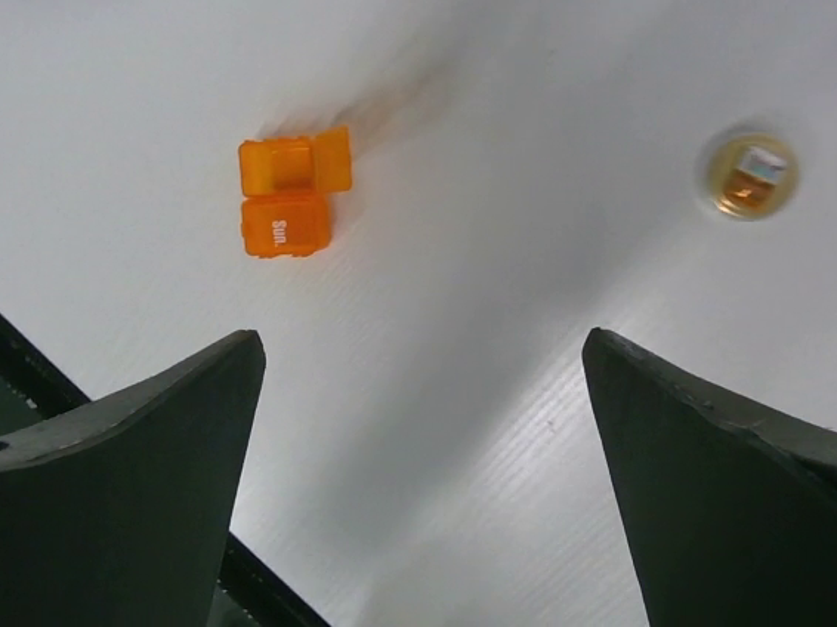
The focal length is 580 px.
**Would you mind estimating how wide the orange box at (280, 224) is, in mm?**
28 mm

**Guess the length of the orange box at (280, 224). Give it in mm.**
43 mm

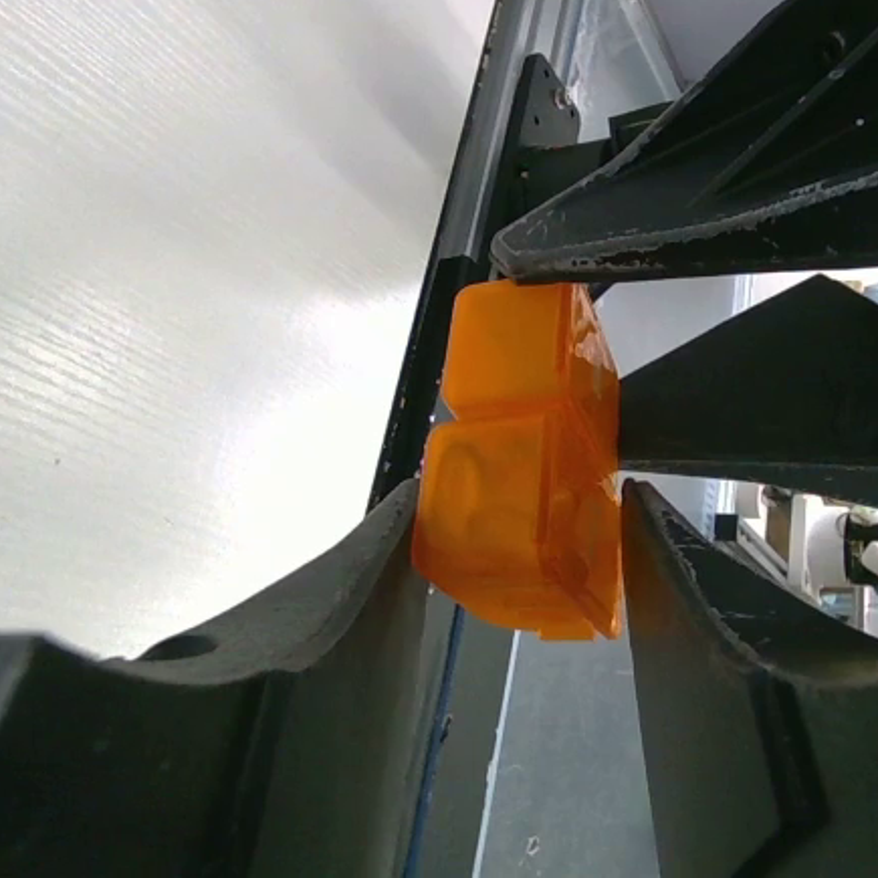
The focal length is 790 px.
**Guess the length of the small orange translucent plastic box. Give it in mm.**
59 mm

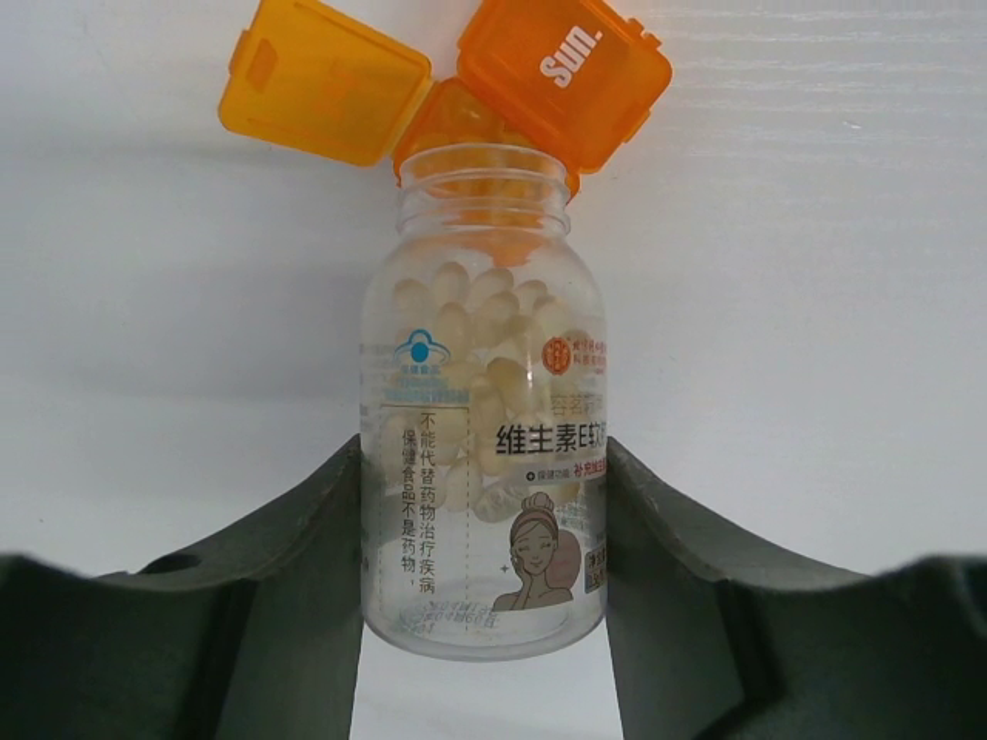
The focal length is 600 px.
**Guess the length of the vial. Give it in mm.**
93 mm

